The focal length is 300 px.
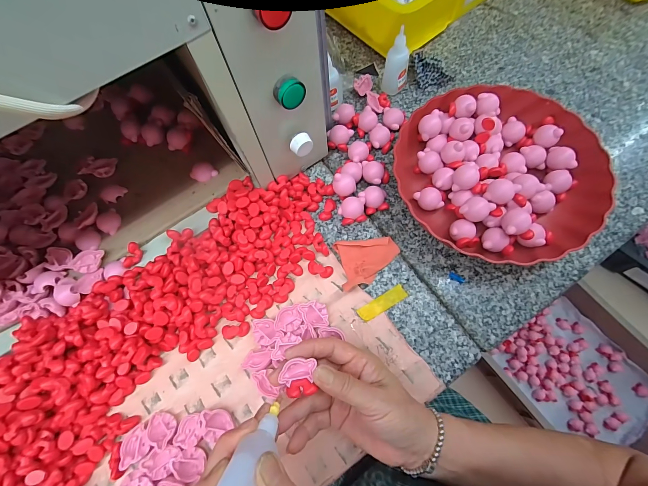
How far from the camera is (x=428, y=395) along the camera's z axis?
1.042 ft

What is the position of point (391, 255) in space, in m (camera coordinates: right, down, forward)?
(0.083, 0.016, 0.368)

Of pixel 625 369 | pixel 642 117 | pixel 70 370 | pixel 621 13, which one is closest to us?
pixel 70 370

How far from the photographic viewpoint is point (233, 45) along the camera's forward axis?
230 mm

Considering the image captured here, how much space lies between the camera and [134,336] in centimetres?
33.0

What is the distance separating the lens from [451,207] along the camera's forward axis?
1.256 ft

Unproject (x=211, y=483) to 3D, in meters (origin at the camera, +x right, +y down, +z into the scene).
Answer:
(-0.070, 0.150, 0.186)

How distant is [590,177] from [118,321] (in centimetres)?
58.1

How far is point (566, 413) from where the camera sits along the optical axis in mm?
932

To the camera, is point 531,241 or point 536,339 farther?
point 536,339

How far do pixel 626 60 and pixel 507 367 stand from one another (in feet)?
2.842

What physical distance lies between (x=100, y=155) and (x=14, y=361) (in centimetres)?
27.5

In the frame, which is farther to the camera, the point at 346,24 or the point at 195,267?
the point at 346,24

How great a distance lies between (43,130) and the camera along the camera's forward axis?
17.55 inches

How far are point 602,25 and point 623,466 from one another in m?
0.658

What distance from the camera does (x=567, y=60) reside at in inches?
19.12

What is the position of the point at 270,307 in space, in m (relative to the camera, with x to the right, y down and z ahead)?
(-0.064, 0.077, 0.354)

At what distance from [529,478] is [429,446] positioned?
10.0 cm

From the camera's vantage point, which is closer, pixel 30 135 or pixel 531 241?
pixel 531 241

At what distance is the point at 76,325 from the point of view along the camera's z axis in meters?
0.336

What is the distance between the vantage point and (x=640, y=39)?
19.55 inches

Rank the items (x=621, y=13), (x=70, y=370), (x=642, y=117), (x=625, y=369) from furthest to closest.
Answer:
(x=625, y=369) > (x=621, y=13) > (x=642, y=117) > (x=70, y=370)

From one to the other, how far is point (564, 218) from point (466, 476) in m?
0.309
